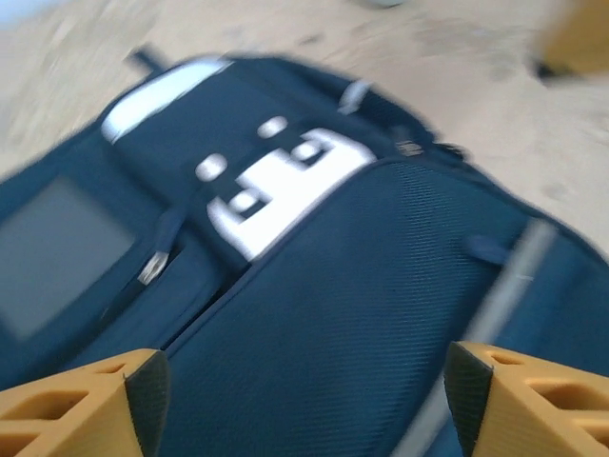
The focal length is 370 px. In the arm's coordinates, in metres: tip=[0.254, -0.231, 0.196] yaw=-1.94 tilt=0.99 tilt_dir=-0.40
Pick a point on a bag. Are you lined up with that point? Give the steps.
Bag: pixel (254, 219)
Where the gripper would land if it went straight down: (294, 398)
Offset right in the picture ≈ -0.026 m
Offset up in the picture ≈ 0.103 m
Picture right, in the arm's axes = (cos(yaw), sin(yaw)) = (cos(-1.94), sin(-1.94)) = (-0.361, -0.933)
Picture up, in the arm's axes = (-sin(yaw), cos(yaw)) = (0.933, -0.361)
Move = offset right × picture right + offset up × picture up = -0.026 × (-0.361, -0.933) + 0.103 × (0.933, -0.361) = (0.105, -0.013) m
Target = tip + move = (0.254, -0.231) + (0.105, -0.013) = (0.359, -0.244) m
Length of the move = √(0.105² + (-0.013)²) = 0.106 m
Lined up (within 0.02 m)? 0.106 ≥ 0.02, so no
